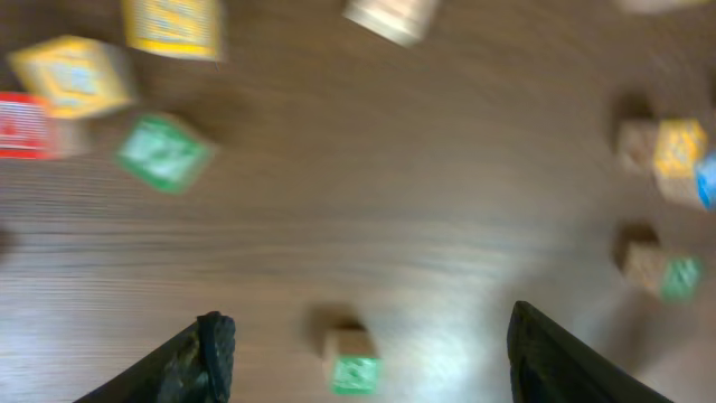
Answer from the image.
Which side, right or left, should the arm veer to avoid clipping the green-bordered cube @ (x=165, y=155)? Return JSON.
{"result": "right"}
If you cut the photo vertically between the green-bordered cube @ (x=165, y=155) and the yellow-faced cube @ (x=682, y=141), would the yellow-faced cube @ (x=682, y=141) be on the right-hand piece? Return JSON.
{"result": "yes"}
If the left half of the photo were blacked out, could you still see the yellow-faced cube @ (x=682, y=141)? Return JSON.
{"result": "yes"}
